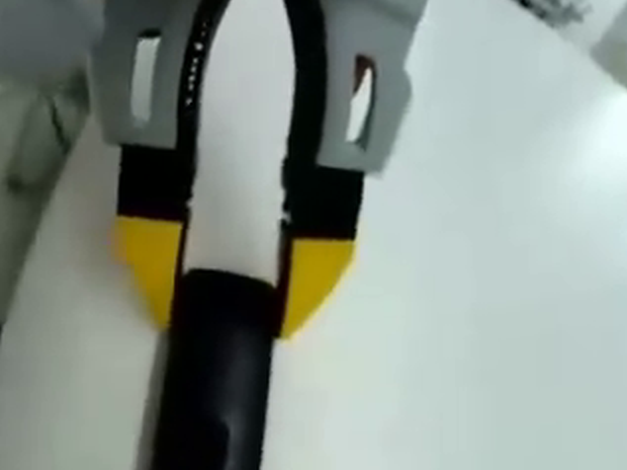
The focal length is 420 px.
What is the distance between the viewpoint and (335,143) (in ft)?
0.408

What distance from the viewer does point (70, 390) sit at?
12.4 cm

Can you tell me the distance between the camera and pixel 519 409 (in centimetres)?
19.1

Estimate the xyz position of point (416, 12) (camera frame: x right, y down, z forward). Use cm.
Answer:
(3.4, -6.6, 11.1)

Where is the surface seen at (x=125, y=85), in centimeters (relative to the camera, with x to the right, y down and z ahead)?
(-5.1, -4.4, 10.6)

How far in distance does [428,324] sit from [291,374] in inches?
2.91

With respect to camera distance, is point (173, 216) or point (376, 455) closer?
point (173, 216)

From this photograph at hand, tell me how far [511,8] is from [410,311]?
0.661 metres

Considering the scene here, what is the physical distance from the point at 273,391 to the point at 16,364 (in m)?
0.100

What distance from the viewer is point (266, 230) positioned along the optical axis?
0.613 ft

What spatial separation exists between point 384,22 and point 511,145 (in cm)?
24.5

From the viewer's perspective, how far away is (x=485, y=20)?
47.5cm

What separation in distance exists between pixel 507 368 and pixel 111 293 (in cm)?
19.7

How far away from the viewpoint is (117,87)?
105 mm

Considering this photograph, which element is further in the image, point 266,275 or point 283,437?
point 266,275

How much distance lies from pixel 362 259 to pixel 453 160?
0.381ft

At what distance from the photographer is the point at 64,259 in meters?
0.148

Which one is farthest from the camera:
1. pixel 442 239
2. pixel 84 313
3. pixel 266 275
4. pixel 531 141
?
pixel 531 141

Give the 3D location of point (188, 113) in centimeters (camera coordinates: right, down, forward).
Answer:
(-3.5, -3.7, 11.7)

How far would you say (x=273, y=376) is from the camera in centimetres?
15.5

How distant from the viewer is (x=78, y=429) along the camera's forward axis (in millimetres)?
118

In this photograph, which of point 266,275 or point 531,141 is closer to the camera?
point 266,275

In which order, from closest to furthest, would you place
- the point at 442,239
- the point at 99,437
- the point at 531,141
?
the point at 99,437
the point at 442,239
the point at 531,141
